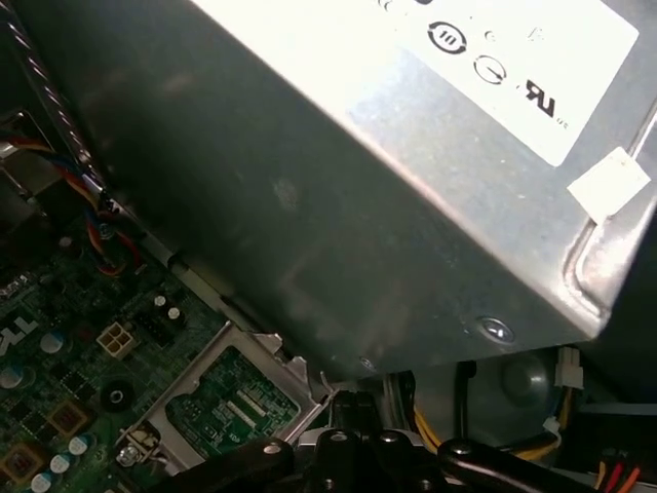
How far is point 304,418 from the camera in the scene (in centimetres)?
17.0

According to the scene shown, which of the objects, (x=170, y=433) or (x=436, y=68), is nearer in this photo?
(x=436, y=68)

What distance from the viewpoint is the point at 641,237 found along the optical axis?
5.7 centimetres

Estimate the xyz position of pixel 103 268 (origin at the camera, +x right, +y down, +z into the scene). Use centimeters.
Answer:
(-9.4, 0.7, 16.9)

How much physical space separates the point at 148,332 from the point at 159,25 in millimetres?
130

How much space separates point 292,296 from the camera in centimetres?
12.0

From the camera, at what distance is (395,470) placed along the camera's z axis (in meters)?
0.094

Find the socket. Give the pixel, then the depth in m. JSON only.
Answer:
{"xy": [231, 406], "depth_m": 0.165}

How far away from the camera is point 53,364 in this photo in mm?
155

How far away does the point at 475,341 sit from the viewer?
0.224 feet

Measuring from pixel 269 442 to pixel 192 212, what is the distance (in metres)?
0.070

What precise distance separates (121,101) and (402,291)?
0.262ft

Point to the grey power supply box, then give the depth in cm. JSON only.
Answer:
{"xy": [411, 205], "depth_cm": 5.4}

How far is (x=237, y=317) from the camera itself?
0.180m

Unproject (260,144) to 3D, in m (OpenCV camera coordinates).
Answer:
(-0.012, -0.018, 0.068)

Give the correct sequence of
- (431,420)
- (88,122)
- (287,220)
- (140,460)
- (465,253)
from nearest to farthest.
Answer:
(465,253), (287,220), (88,122), (140,460), (431,420)

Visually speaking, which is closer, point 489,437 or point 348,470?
point 348,470

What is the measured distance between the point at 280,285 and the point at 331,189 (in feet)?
0.197

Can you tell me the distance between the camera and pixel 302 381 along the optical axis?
0.176m
